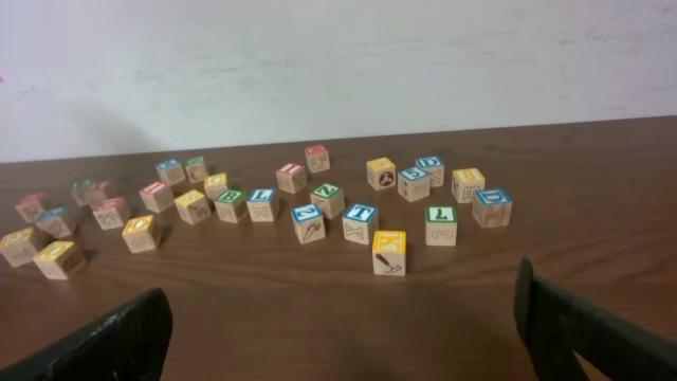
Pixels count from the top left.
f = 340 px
Question: Which way, left or right in the camera view, would the yellow block near (388, 239) need to slide to close the horizontal gap with the plain-faced block near (492, 202)?
Answer: right

Question: To narrow the gap between the plain-faced block near (492, 202) and the yellow block near (388, 239) by nudging only the yellow block near (388, 239), which side of the yellow block near (388, 239) do you touch, left or right, in the camera's view?
Answer: left

